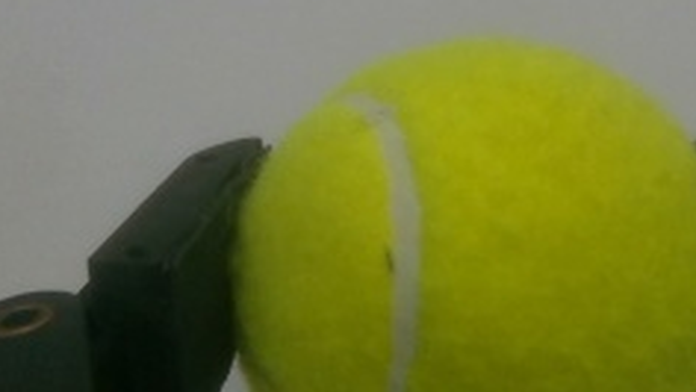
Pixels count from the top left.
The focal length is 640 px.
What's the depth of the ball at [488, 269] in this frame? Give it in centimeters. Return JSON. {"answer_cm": 6}
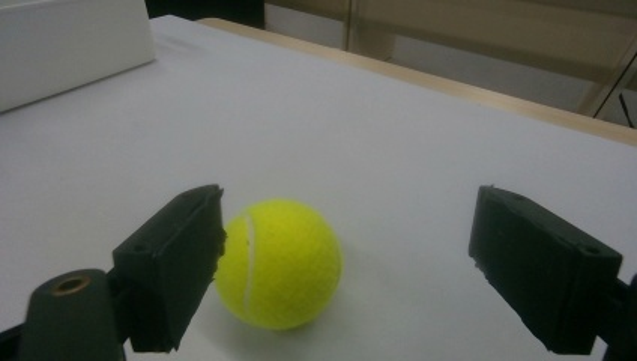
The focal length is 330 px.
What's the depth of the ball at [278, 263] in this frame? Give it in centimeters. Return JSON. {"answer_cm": 15}
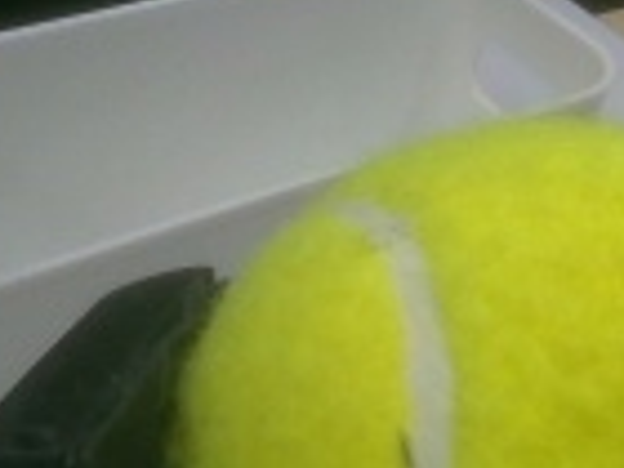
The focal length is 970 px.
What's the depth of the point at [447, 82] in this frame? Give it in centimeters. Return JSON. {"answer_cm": 33}
